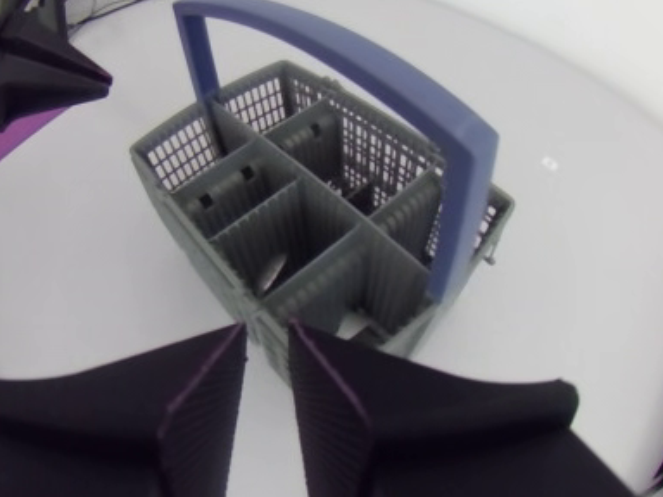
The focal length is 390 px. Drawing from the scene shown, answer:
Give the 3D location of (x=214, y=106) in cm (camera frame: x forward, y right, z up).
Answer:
(26.3, -8.3, 10.4)

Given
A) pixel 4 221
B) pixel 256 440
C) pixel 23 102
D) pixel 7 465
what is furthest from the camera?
pixel 4 221

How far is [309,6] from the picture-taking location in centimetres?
61.6

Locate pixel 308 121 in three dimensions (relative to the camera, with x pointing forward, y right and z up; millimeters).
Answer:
(274, -15, 92)

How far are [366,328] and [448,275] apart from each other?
0.113 m

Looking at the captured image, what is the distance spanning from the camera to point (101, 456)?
35 millimetres

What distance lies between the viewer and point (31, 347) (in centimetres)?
28.6

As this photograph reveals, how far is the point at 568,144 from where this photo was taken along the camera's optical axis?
0.404 m

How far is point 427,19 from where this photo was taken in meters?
0.571

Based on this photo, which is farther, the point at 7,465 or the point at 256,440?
the point at 256,440

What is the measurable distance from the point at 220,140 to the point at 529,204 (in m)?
0.297

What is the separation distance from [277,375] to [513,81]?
1.567 ft

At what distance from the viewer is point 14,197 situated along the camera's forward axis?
0.395 metres

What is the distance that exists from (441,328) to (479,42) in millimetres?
473

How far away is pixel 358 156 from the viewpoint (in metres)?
0.294

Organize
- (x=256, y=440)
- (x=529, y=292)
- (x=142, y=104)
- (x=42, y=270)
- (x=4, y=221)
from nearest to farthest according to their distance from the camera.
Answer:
(x=256, y=440), (x=529, y=292), (x=42, y=270), (x=4, y=221), (x=142, y=104)

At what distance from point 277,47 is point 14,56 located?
43.2cm

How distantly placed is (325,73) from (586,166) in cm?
35.3

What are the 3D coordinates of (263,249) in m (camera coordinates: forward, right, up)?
(0.250, -0.044, -0.001)

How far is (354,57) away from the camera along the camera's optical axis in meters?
0.129

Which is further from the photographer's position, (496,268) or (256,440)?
(496,268)

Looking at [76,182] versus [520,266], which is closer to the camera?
[520,266]

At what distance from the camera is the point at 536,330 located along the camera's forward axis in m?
0.290
